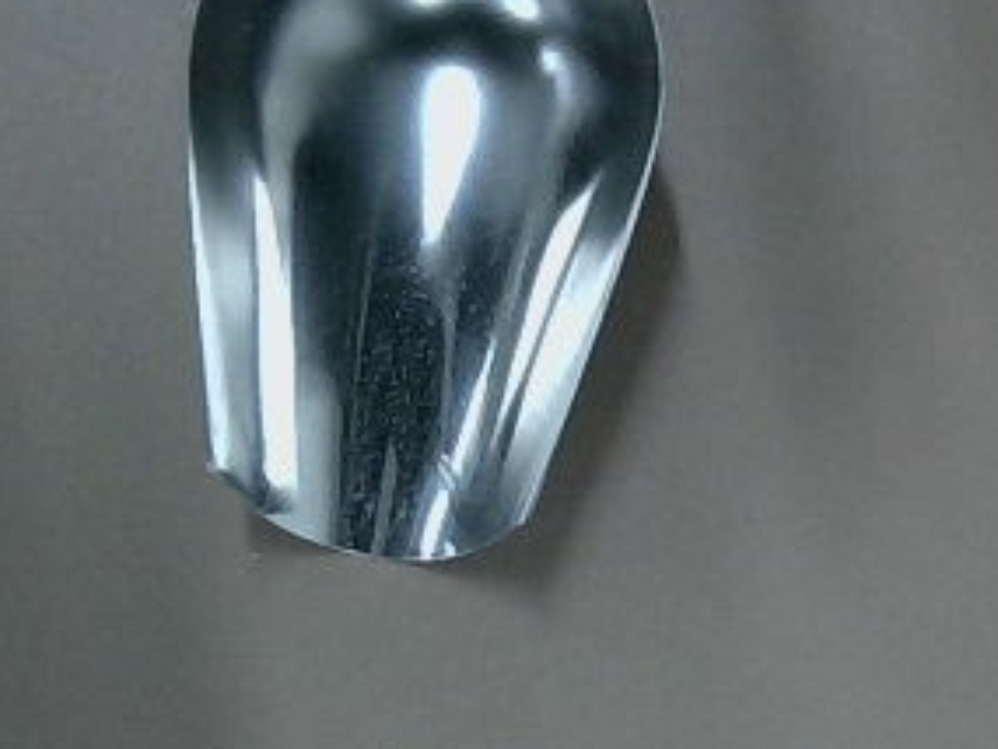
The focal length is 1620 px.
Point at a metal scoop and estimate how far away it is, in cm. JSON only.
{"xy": [425, 71], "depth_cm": 34.3}
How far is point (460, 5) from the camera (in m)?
0.344
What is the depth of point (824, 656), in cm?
37.5
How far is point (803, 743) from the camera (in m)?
0.373
